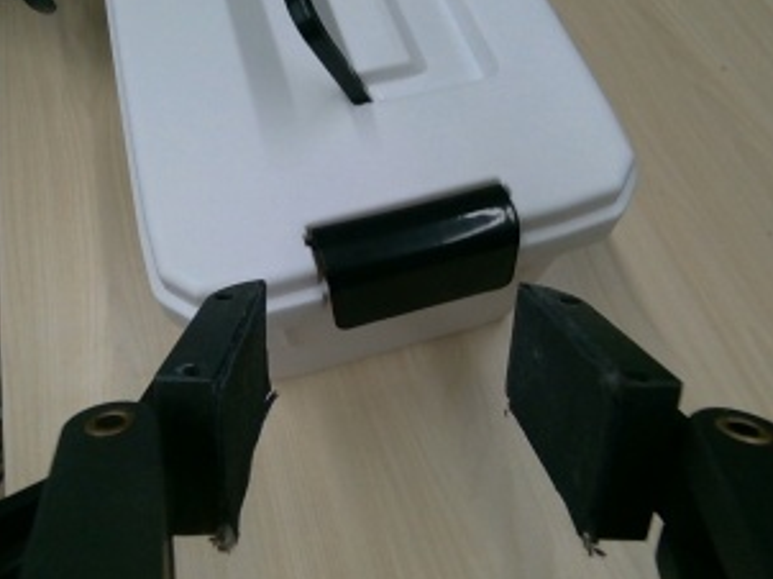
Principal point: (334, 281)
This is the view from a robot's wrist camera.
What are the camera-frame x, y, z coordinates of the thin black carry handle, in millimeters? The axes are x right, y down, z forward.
[-5, -80, 177]

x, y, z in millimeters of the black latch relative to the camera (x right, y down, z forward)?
[30, -9, 185]

